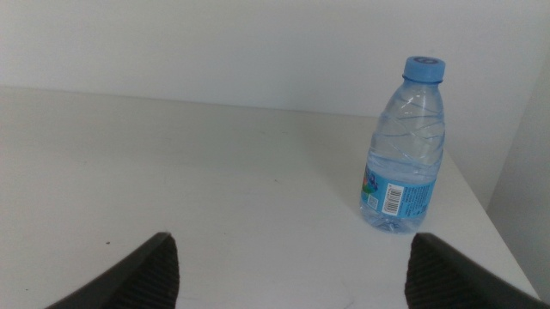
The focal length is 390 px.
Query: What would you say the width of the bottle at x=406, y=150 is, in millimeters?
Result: 62 millimeters.
